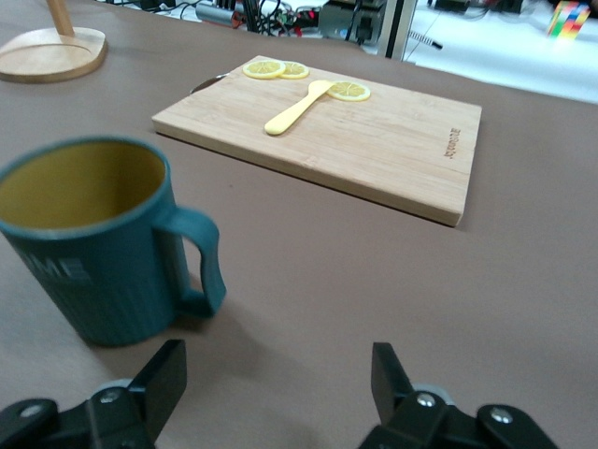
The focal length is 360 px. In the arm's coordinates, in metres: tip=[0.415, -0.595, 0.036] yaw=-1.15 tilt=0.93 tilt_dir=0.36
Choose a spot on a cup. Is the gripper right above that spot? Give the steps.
Cup: pixel (94, 238)
Going straight down, the gripper lands at: (277, 408)
Offset right in the image ≈ -0.081 m
Offset up in the image ≈ 0.031 m
Image right, in the arm's axes = (cos(yaw), sin(yaw)) = (cos(-1.15), sin(-1.15)) = (0.408, -0.913)
Image up, in the arm's axes = (-sin(yaw), cos(yaw)) = (0.913, 0.408)
Move = offset right × image right + offset up × image up = -0.081 × (0.408, -0.913) + 0.031 × (0.913, 0.408) = (-0.005, 0.087) m
Target = tip + move = (0.415, -0.595) + (-0.005, 0.087) = (0.410, -0.508) m
Length of the move = √((-0.005)² + 0.087²) = 0.087 m
Lined up (within 0.02 m)? 0.087 ≥ 0.02, so no
